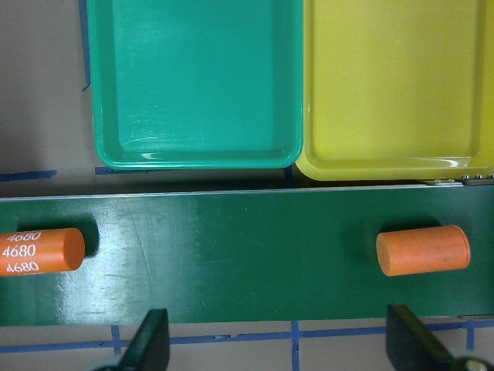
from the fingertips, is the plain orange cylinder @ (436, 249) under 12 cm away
nope

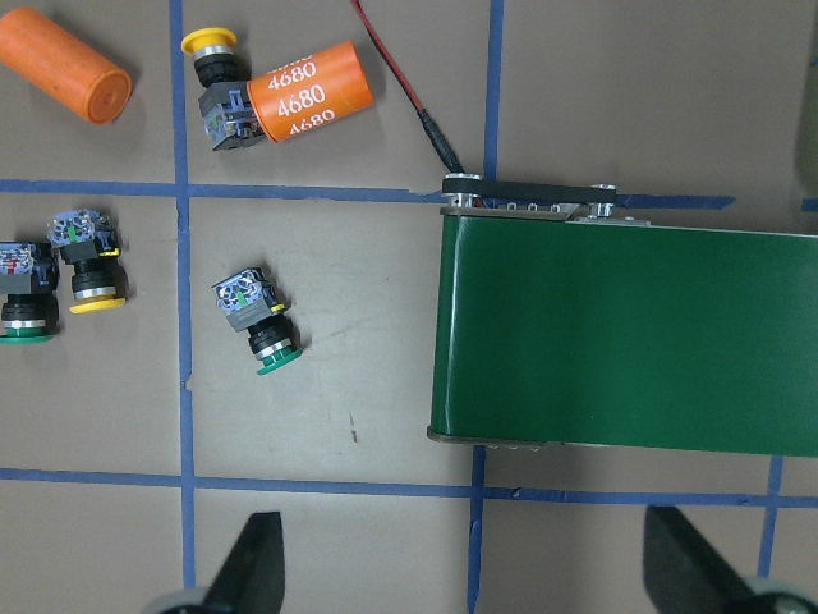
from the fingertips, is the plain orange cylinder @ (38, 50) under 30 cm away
nope

